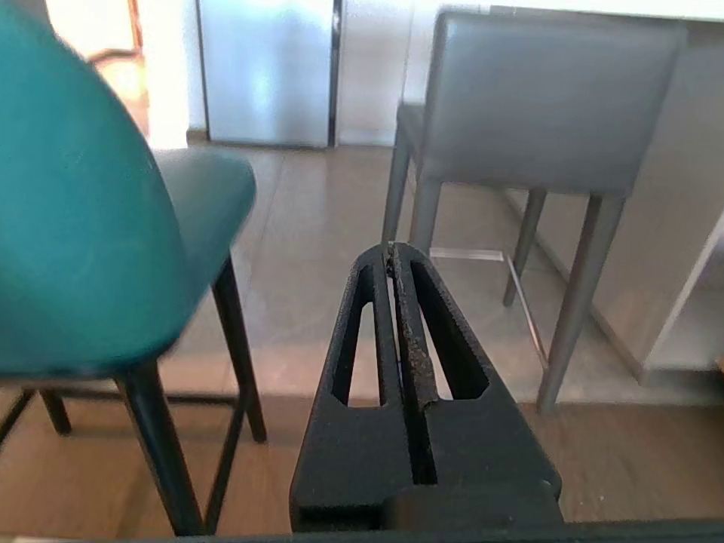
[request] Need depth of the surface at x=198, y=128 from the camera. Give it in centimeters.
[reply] 258.5 centimeters
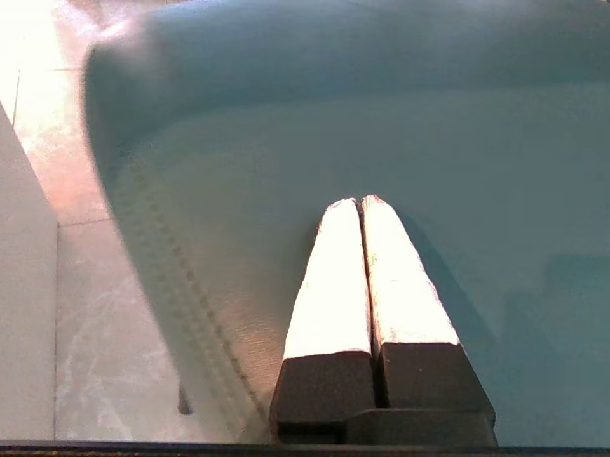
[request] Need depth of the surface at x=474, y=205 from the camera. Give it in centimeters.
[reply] 17.8 centimeters
